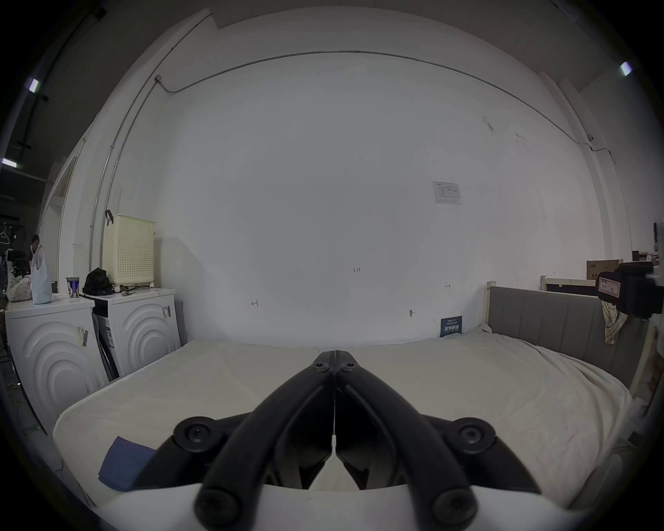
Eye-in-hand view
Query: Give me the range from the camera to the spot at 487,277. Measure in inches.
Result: Approx. 45.2 in
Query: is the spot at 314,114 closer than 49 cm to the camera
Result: No
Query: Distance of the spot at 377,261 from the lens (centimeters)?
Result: Approx. 116.6 cm
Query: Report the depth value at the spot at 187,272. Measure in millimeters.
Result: Approx. 1195 mm
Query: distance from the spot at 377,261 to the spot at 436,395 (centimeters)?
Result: Approx. 79.9 cm
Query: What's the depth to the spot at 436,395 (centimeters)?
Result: Approx. 53.6 cm
